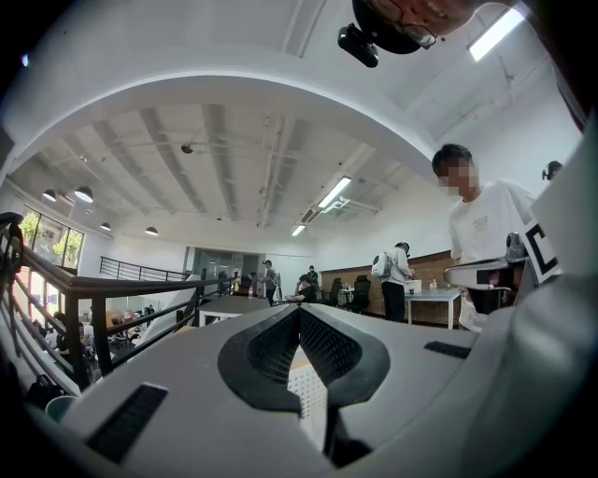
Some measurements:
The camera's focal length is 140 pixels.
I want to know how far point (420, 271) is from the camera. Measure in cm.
The depth is 233.9 cm.
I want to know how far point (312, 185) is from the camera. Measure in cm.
The depth is 370.9 cm.
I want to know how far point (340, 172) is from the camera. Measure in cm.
The depth is 291.7 cm.
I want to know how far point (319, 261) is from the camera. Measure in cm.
The depth is 659.3 cm.
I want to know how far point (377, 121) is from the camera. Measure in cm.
The depth is 79.4 cm.
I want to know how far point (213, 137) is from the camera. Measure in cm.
The depth is 224.8 cm.
